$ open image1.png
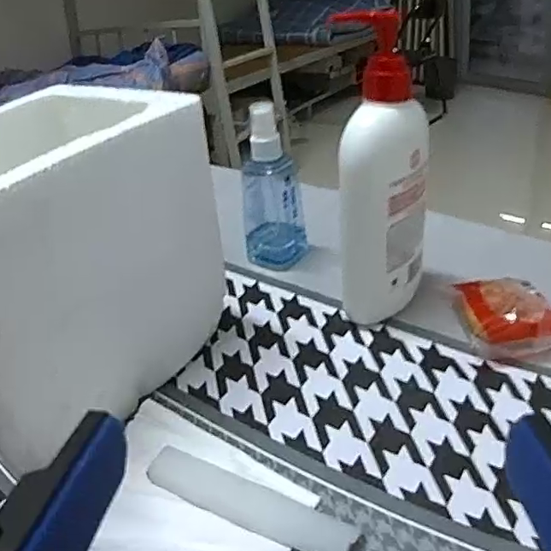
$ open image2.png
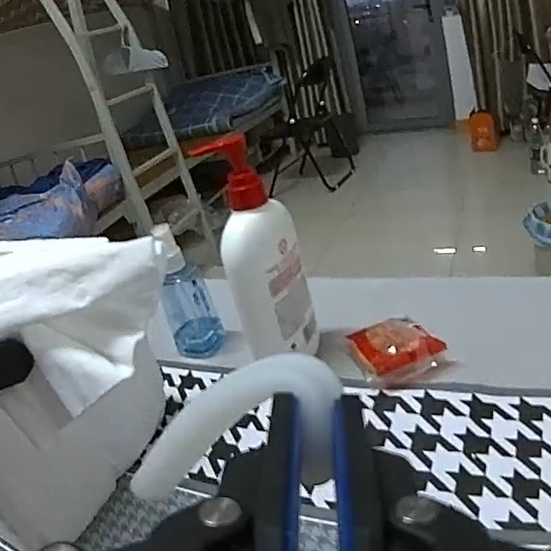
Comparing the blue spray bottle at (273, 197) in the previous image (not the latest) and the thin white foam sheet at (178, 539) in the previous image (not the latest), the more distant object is the blue spray bottle.
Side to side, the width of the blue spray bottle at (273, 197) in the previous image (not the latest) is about 0.042 m.
